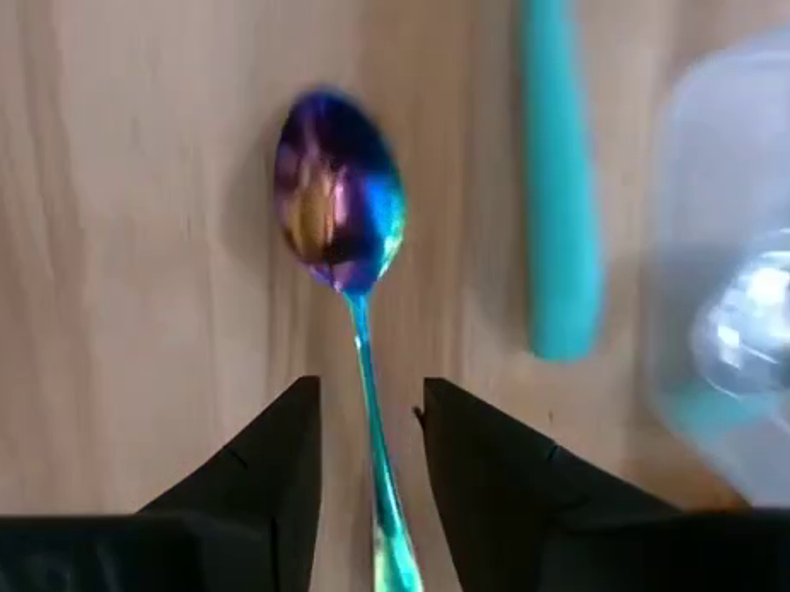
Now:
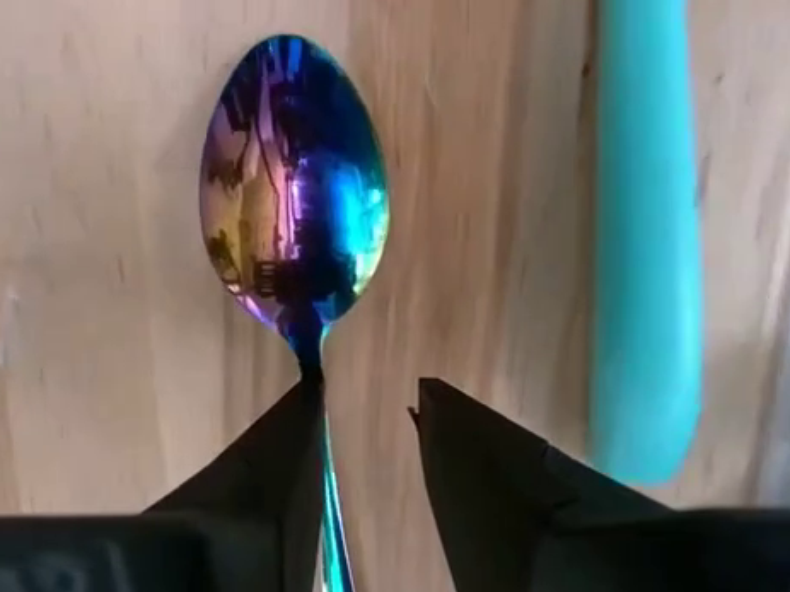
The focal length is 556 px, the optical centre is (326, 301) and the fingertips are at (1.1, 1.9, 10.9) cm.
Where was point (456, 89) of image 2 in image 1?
[429, 87]
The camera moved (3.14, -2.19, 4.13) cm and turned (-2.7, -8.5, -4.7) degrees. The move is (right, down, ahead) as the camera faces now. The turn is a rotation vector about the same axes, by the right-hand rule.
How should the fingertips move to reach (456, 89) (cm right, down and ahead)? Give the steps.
Same point in image 1: (429, 87)
Lens distortion: small
Corrected for the turn = (429, 87) rotated by (2.7, 8.5, 4.7) degrees = (540, 60)
Shift in x = 540 − 456 = 84 px
Pixels from centre = 540 − 326 = 214 px
Depth = (focal length × move right − pixels from centre × move ahead) / shift = (556 × 3.14 − 214 × 4.13) / 84 = (1745.84 − 883.82) / 84 = 862.02 / 84 = 10.3 cm
Right of the camera = (x − centre x) × depth / focal length = (456 − 326) × 10.3 / 556 = 2.4 cm
Down from the camera = (y − centre y) × depth / focal length = (89 − 301) × 10.3 / 556 = -3.9 cm
From the fingertips = (right, down, depth) − fingertips = (2.4, -3.9, 10.3) − (1.1, 1.9, 10.9) = (1.3, -5.8, -0.6) cm
Between the fingers? no
